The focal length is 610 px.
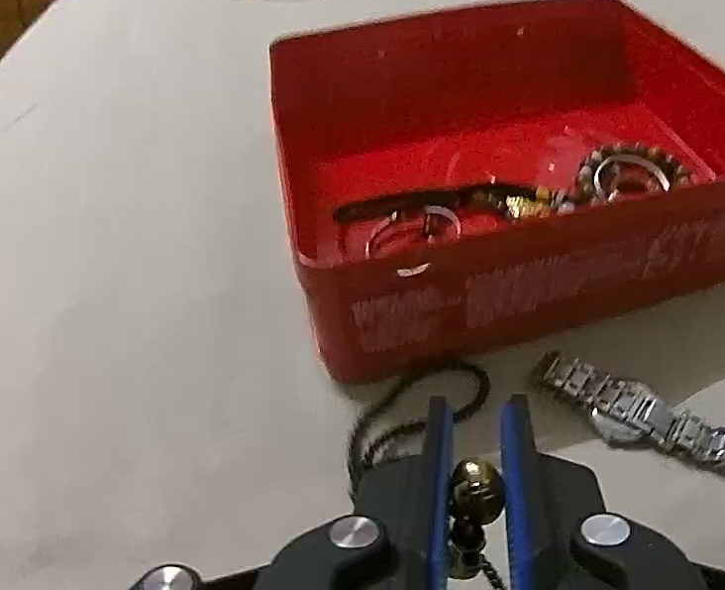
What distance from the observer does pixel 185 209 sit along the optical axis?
36.0cm

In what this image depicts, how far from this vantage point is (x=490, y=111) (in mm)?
395

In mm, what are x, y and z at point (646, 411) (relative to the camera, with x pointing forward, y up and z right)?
(213, -46, 107)

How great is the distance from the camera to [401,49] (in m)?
0.382

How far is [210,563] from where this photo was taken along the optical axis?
0.205 metres

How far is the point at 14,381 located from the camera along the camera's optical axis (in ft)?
0.921

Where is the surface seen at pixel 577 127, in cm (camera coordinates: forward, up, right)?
(37.2, 11.1, 14.0)

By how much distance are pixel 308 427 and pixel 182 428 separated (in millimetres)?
56

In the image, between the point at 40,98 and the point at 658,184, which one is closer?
the point at 658,184

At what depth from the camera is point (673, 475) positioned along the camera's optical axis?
0.655 feet

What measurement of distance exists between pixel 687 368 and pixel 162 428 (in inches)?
8.98

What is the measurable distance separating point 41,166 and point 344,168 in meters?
0.260

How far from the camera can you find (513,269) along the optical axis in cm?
22.6

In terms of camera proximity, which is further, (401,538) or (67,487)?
(67,487)

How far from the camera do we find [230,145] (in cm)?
40.5

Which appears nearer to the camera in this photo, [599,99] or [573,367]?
[573,367]

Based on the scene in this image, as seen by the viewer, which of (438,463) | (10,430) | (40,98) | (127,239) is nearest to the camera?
(438,463)

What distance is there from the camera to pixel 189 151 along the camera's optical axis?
1.342 ft

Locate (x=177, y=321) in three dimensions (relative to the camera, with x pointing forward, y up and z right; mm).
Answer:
(295, -14, -93)

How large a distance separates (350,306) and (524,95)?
0.254m

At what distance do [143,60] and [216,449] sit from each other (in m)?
0.456

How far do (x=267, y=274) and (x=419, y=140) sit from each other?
0.468 feet

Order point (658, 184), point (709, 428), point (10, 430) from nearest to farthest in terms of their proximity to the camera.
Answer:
1. point (709, 428)
2. point (10, 430)
3. point (658, 184)
